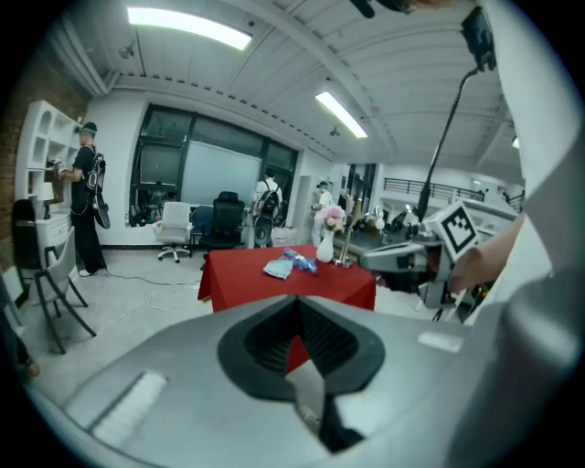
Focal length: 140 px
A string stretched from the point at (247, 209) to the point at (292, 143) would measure 2.05 m.
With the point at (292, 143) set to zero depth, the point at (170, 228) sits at -1.39 m.
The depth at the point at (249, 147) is 2.87 m.
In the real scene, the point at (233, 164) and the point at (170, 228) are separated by 1.81 m, point to point.
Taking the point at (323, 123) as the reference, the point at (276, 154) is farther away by 0.80 m.
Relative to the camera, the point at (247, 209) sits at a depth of 3.05 m.
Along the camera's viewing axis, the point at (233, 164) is 2.73 m out.
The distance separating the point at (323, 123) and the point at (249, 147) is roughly 1.75 m.
